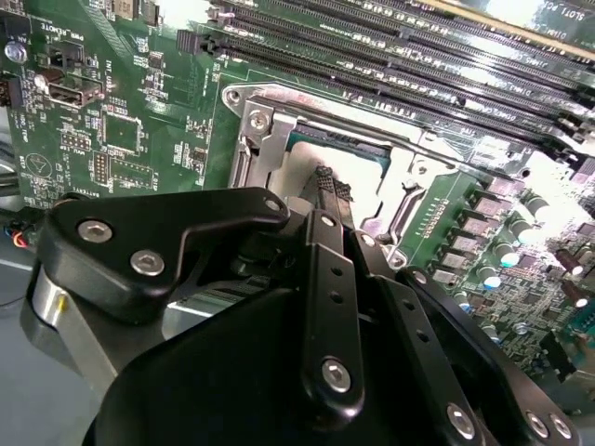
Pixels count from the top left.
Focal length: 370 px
In terms of distance to the camera, between the pale square cpu at (299, 178) and the spot at (494, 33) the larger belongs to the pale square cpu at (299, 178).
Between the spot at (301, 14) and the spot at (323, 407), the one that lies farther from the camera is the spot at (301, 14).
Measured in 3D, the distance from the spot at (162, 25) to the pale square cpu at (299, 178) is 7.9 cm.
From the viewpoint of this photo, the spot at (259, 278) is 11.0 cm away.
Relative to the camera, the spot at (162, 25) sits at a depth of 13.6 cm.
Seen from the camera, the spot at (256, 84) lies at a depth of 14.3 cm.
